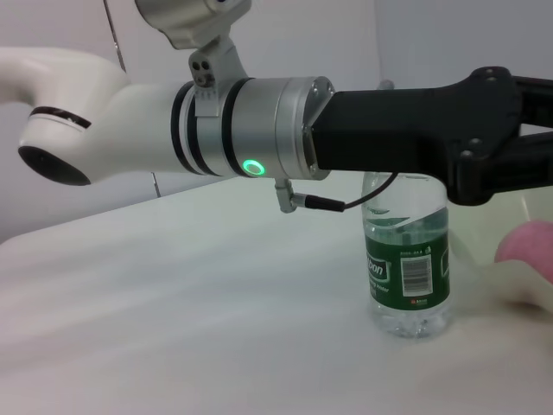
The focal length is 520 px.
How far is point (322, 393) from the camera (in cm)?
35.6
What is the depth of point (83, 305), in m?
0.520
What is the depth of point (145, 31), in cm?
71.5
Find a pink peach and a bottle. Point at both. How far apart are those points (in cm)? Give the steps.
Pink peach: at (528, 258), depth ≈ 38.4 cm
Bottle: at (407, 259), depth ≈ 36.8 cm
Difference across the image ≈ 9.1 cm
Depth difference = 38.4 - 36.8 = 1.6 cm
Straight-line distance = sqrt(difference across the image^2 + depth difference^2) = sqrt(9.1^2 + 1.6^2) = 9.2 cm
